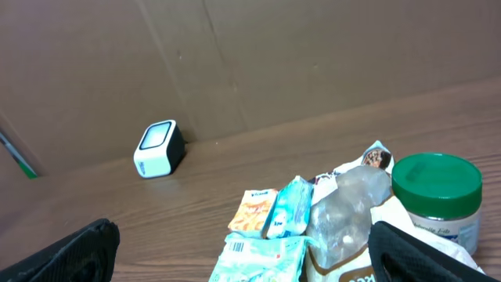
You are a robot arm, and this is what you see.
Input: Reading across the image the way English is read, which one comes later, the green-lidded jar or the white barcode scanner?
Output: the green-lidded jar
Input: If the green-lidded jar and the white barcode scanner swapped places, would the green-lidded jar end up farther from the camera than it is now?
Output: yes
Input: If the green-lidded jar is going to bump into the teal packet @ (262, 258) by moving sideways, it has to move which way in the picture, left or right?
Output: left
Input: Reading the picture as a north-up map, is the teal packet @ (262, 258) further south than the white barcode scanner?
Output: yes
Input: Does `assert z(the white barcode scanner) <= z(the green-lidded jar)` pass, with z the distance along the camera's optical axis?
Output: no
Input: If you covered the right half of this photo with your hand, would most of the white barcode scanner still be visible?
Output: yes
